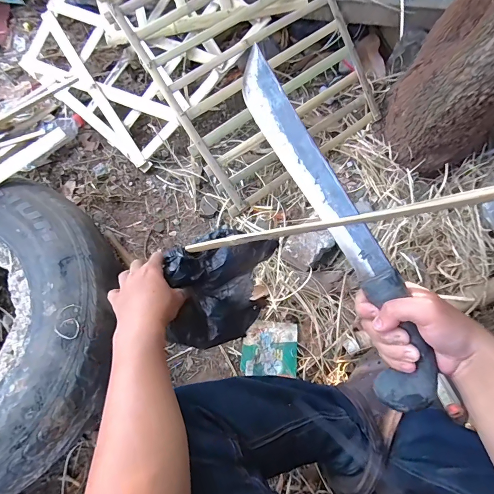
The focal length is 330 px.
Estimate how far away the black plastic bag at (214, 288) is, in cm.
49.3
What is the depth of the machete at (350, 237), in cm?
34.2
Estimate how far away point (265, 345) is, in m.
0.681
